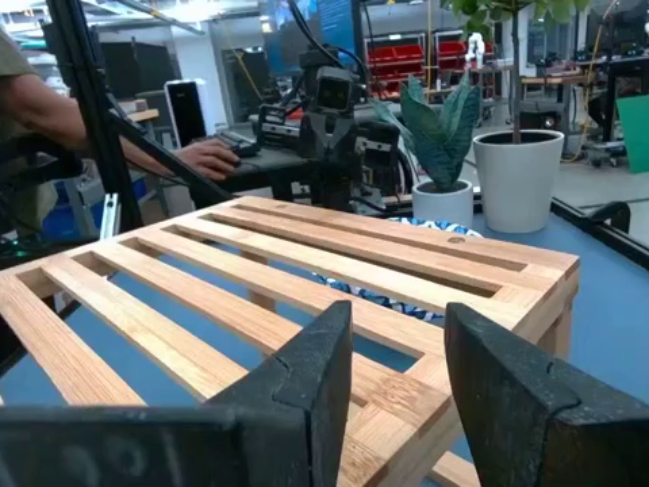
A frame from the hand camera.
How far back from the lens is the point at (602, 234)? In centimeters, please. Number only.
60.2
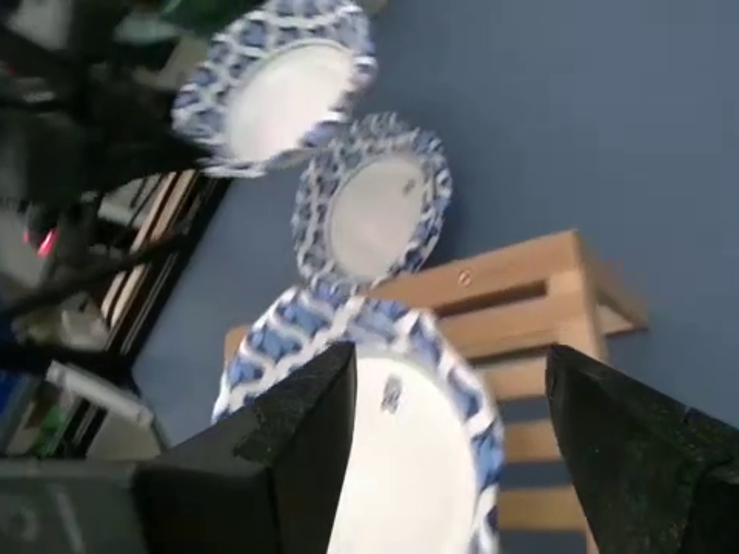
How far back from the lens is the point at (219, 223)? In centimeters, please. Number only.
72.9
